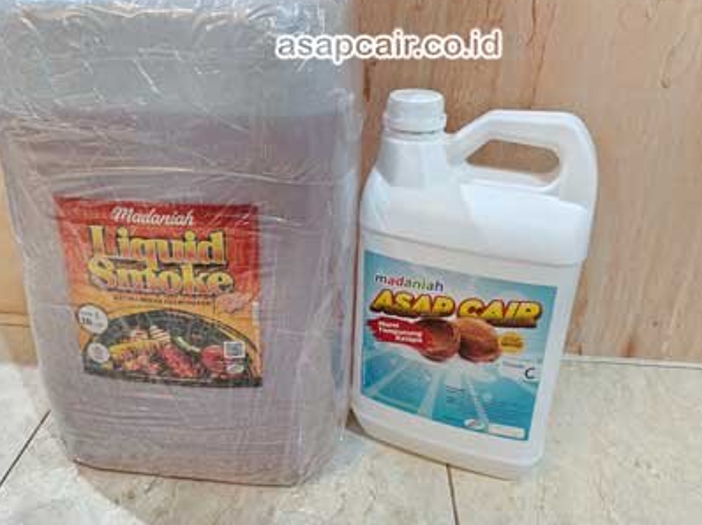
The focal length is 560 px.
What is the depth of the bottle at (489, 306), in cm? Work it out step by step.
Opposite edges: (501, 108), (433, 459)
True size ~ 32.3 cm
Size in pixels = sqrt((501 - 433)**2 + (459 - 108)**2) = 358 px
Depth = focal length * true size / size in pixels = 560 * 32.3 / 358 = 50.5 cm
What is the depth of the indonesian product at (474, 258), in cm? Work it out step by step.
Opposite edges: (496, 108), (437, 461)
True size ~ 32.2 cm
Size in pixels = sqrt((496 - 437)**2 + (461 - 108)**2) = 358 px
Depth = focal length * true size / size in pixels = 560 * 32.2 / 358 = 50.4 cm
